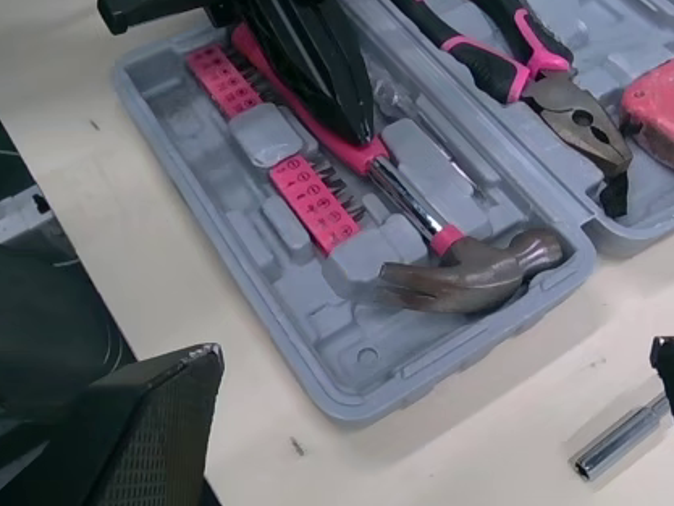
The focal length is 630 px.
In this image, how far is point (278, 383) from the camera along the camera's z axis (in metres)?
0.233

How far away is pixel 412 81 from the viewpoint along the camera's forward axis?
288mm

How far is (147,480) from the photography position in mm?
72

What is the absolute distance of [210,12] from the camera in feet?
0.938

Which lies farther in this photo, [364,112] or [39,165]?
[39,165]

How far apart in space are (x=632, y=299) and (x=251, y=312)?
0.149 meters

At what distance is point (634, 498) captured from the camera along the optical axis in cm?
20.5

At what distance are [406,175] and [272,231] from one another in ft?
0.194

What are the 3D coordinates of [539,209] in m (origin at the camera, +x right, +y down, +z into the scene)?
(0.079, -0.017, 0.248)

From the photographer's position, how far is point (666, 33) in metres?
0.302

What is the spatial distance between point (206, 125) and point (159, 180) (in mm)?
32

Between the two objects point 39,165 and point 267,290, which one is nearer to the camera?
point 267,290

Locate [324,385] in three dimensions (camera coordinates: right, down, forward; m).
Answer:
(-0.004, 0.045, 0.215)

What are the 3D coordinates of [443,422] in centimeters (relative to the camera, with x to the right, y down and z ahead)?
(3.8, 6.0, 22.3)

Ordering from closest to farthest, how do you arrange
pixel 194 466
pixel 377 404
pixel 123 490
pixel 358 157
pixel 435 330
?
pixel 123 490, pixel 194 466, pixel 377 404, pixel 435 330, pixel 358 157

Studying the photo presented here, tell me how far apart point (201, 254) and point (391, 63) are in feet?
0.399

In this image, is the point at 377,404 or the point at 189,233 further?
the point at 189,233

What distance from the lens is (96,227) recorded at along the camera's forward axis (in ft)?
0.903

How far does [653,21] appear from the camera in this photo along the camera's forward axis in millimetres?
308

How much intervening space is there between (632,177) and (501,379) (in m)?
0.107

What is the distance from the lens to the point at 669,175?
10.45 inches

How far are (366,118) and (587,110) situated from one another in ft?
0.324

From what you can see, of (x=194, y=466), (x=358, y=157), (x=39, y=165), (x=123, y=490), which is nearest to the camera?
(x=123, y=490)
